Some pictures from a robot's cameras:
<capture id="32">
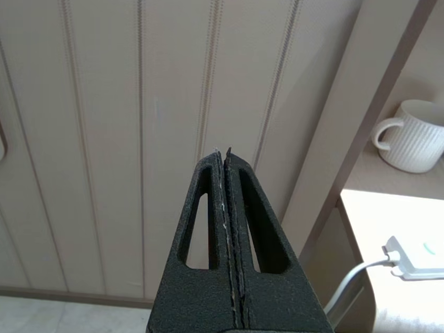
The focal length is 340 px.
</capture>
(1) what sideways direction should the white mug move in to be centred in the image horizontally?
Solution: Left
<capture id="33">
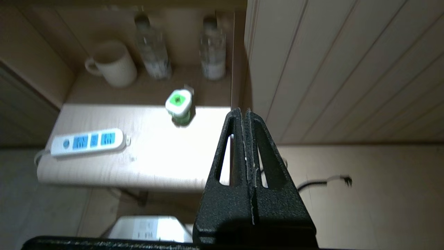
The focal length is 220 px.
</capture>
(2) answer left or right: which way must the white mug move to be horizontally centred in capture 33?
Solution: Right
